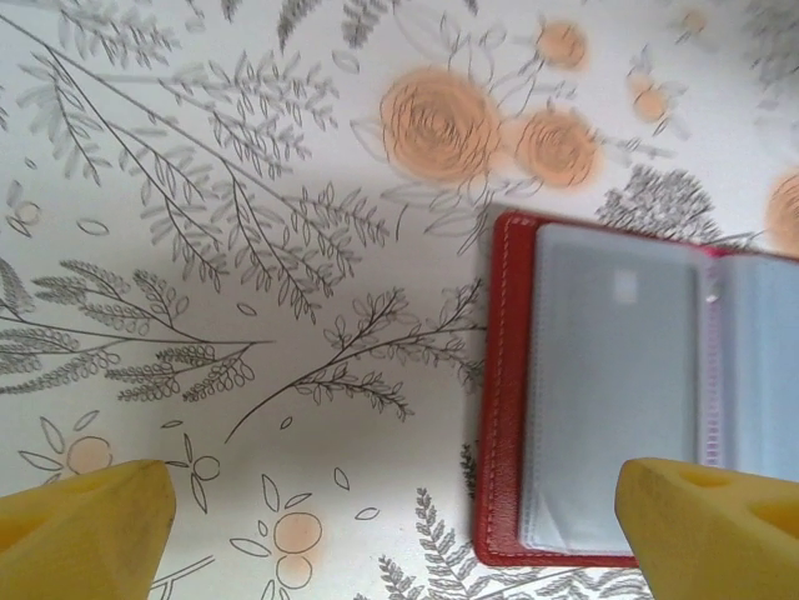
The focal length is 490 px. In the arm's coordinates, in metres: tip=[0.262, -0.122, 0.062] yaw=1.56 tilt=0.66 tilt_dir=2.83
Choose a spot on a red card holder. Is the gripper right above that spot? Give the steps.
Red card holder: pixel (497, 546)
Going straight down, the gripper lands at: (375, 450)
Error right in the image ≈ 0.034 m
Error up in the image ≈ -0.027 m
Image right, in the arm's axes = (cos(yaw), sin(yaw)) = (cos(1.56), sin(1.56)) = (0.011, 1.000)
Image up, in the arm's axes = (-sin(yaw), cos(yaw)) = (-1.000, 0.011)
Move = error right × image right + error up × image up = 0.034 × (0.011, 1.000) + (-0.027) × (-1.000, 0.011) = (0.027, 0.034) m
New position = tip + move = (0.262, -0.122) + (0.027, 0.034) = (0.289, -0.088) m
Distance to move = √(0.027² + 0.034²) = 0.043 m
Lined up (within 0.02 m)? 0.043 ≥ 0.02, so no
